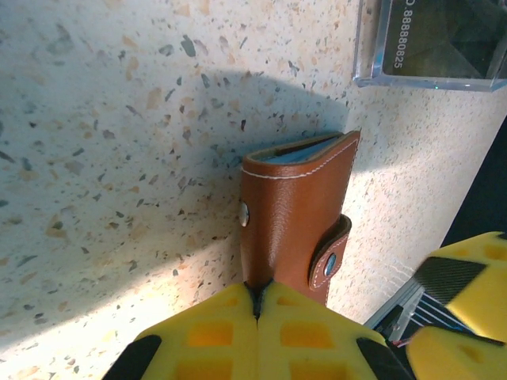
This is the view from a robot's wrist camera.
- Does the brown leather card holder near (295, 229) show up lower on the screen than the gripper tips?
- No.
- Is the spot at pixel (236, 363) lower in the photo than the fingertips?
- Yes.
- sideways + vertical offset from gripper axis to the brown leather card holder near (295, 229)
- Shift 1.1 cm right and 2.1 cm up.
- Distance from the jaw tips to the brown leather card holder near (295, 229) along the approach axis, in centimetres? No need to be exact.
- Roughly 1 centimetre ahead of the tips.
